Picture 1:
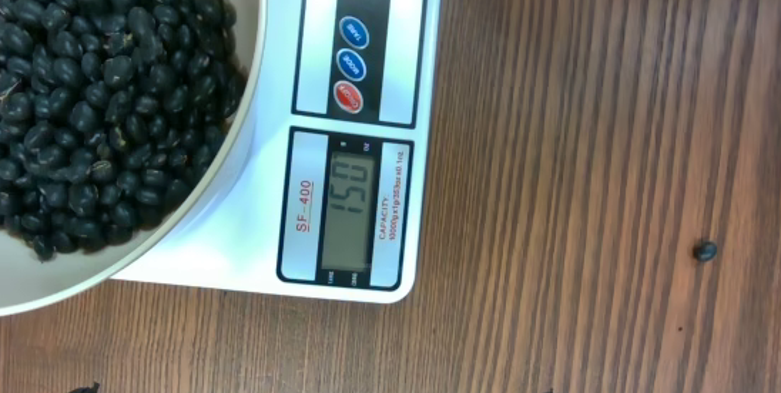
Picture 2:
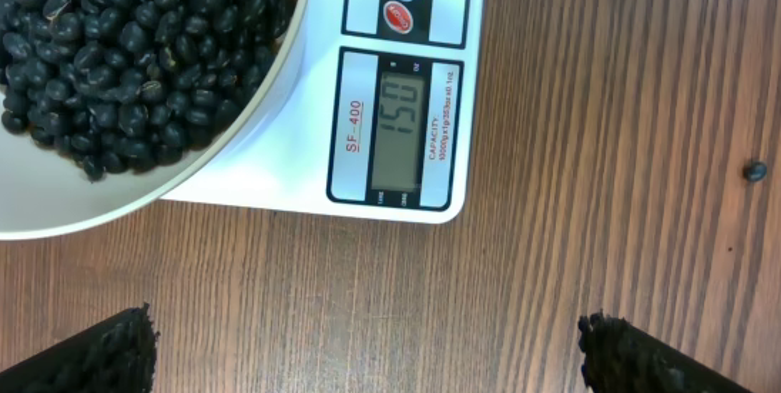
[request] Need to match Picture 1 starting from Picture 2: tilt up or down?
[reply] Up.
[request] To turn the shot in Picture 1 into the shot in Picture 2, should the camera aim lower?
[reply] Yes.
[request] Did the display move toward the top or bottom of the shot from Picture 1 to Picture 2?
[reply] Top.
